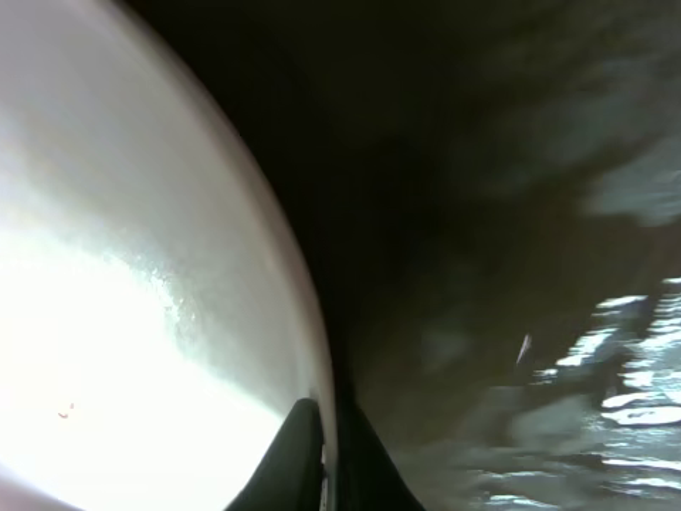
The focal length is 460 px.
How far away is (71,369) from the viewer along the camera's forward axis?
11.9cm

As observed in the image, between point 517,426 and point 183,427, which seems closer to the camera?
point 517,426

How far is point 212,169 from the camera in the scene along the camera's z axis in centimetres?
8.3

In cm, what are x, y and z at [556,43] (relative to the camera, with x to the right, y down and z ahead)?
(2.9, -2.8, 6.2)

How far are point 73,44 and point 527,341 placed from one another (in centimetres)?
9.6

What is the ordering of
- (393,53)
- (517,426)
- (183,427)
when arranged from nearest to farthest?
(393,53) < (517,426) < (183,427)

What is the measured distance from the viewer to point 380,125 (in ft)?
0.238

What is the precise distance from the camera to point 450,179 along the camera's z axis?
0.240 ft

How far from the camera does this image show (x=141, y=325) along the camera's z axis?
0.105m

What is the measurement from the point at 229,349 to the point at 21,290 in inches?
2.26

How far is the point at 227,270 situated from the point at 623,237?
69 millimetres

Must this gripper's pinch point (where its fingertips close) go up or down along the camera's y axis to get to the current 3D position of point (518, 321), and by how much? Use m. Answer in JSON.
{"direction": "up", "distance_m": 0.023}

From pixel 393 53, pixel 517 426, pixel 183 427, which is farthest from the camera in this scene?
pixel 183 427

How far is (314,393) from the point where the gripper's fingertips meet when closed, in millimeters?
7

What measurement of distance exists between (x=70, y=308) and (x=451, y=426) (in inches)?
3.64

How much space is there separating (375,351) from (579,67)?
0.059 m

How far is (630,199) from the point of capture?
6.7cm

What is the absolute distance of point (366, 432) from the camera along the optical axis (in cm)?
7.7

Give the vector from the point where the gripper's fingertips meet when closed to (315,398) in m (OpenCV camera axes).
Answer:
(-0.002, -0.004, 0.003)

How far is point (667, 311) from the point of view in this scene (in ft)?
0.238

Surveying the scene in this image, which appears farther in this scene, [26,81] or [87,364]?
[87,364]

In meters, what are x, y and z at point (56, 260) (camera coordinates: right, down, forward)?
(-0.066, 0.001, 0.105)

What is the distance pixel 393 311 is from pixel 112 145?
6.2cm

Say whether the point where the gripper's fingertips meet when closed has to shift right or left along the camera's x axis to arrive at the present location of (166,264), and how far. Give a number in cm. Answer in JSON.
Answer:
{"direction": "left", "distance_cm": 3.4}

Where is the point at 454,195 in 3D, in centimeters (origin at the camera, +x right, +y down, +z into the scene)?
(1.8, -1.0, 7.4)

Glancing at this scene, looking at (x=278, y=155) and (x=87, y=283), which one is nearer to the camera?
(x=278, y=155)

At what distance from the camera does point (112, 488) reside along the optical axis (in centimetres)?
13.6
